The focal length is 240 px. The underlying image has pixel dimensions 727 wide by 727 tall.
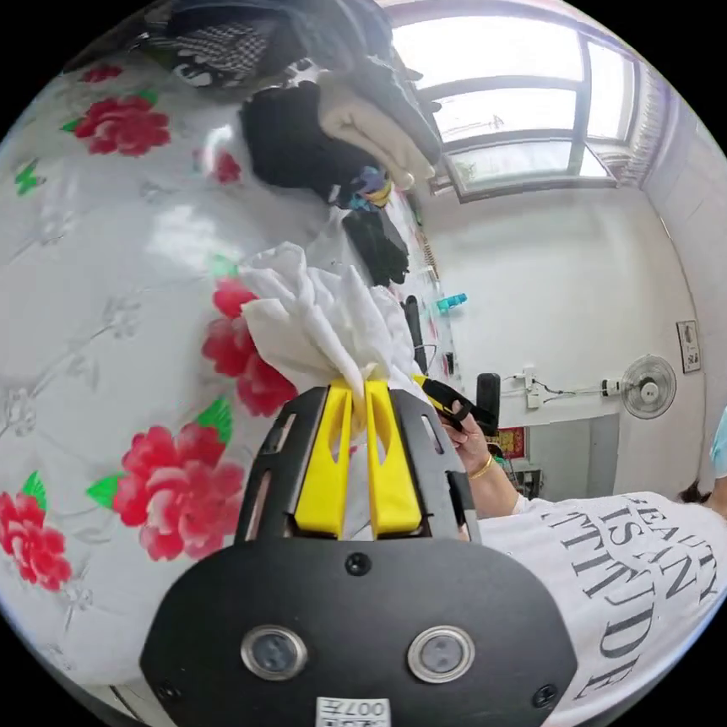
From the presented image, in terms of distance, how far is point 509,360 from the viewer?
1514 mm

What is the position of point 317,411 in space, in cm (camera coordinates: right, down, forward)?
(-1.9, 2.0, 9.6)

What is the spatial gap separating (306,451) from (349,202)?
55.9cm

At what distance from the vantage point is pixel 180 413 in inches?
6.42

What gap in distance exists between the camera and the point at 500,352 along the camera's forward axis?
1.559 metres

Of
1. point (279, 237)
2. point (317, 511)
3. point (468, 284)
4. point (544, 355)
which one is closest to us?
point (317, 511)

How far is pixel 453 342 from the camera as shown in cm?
177.3

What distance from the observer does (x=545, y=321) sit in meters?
1.377

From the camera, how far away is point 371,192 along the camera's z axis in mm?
416

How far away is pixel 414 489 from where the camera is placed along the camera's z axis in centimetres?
6.7

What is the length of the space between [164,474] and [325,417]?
0.530 ft

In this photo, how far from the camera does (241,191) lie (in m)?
0.261

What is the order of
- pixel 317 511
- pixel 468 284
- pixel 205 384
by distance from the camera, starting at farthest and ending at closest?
pixel 468 284 > pixel 205 384 > pixel 317 511

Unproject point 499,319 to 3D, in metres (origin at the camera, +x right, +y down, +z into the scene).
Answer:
(0.992, -0.333, 1.568)

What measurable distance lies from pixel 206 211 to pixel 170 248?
77 millimetres

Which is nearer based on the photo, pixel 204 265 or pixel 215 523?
pixel 215 523

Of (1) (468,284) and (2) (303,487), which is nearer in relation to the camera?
(2) (303,487)

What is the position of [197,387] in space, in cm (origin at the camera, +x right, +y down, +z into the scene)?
(-14.9, 2.0, 18.2)

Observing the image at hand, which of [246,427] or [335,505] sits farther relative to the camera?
[246,427]

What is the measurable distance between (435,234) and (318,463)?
7.169 feet

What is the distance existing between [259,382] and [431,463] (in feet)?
0.674

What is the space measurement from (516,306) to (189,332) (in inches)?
73.42

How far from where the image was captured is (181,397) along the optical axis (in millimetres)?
167
